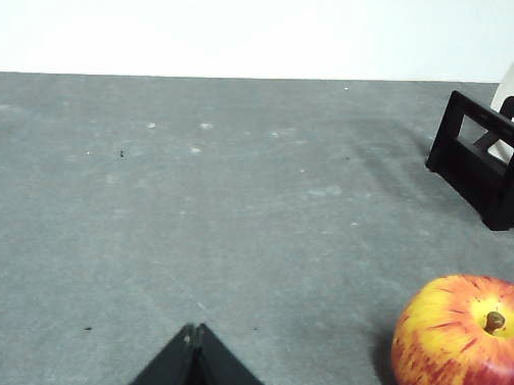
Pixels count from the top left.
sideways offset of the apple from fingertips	right 11 cm
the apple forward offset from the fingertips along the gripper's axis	6 cm
